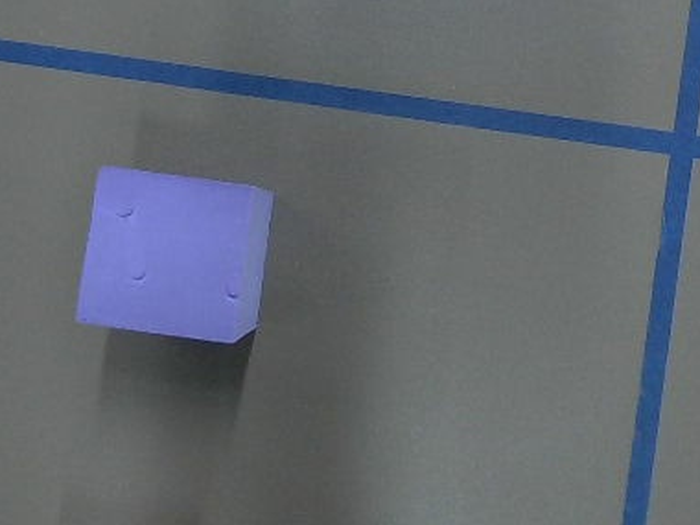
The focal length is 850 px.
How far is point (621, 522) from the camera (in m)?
0.363
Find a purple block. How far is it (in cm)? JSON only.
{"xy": [175, 242], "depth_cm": 32.2}
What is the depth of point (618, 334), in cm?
36.8
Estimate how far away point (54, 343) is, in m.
0.382
